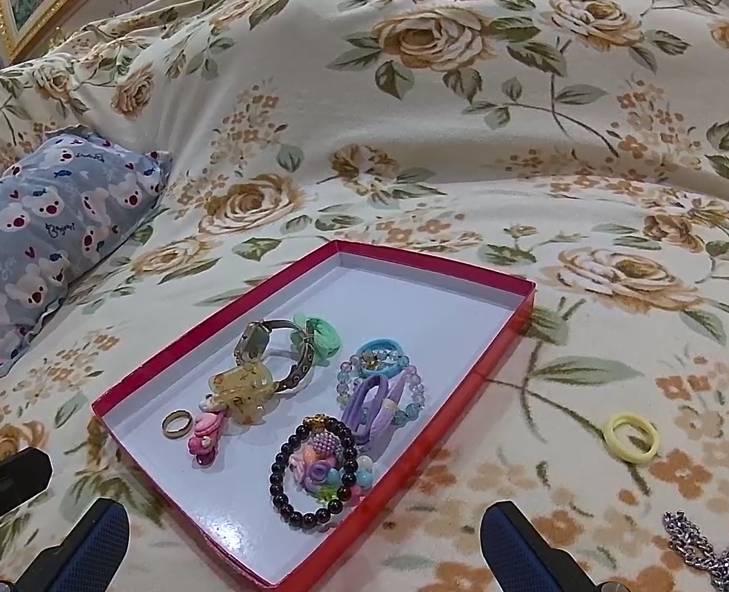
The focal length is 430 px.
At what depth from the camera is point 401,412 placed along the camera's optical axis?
252mm

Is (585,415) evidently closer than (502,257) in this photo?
Yes

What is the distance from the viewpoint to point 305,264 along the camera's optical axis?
0.417 metres

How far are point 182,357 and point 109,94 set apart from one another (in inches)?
32.54

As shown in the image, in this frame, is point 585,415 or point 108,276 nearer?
point 585,415

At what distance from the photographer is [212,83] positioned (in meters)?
0.682

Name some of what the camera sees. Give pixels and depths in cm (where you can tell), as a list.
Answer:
- silver chain (721, 558)
- shallow red tray (438, 388)
- gold ring (178, 422)
- yellow hair tie (631, 436)
- watch (286, 348): 33.7 cm
- dark bead bracelet (314, 475)

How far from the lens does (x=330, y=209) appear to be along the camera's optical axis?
61.6cm

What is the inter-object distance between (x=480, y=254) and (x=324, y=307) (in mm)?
173

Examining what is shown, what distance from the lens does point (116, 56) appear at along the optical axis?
79.4 cm

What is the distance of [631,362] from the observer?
0.860 feet

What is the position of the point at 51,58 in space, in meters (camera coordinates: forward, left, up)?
(0.749, 0.744, 0.672)

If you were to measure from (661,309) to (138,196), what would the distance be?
0.833m

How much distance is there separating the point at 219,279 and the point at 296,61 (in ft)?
1.285

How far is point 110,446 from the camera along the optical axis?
0.899 feet

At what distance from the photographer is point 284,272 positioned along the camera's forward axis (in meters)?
0.396

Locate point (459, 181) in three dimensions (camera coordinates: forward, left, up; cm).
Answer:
(60.7, -14.2, 17.2)

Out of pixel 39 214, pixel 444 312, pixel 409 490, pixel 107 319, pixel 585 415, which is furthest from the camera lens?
pixel 39 214
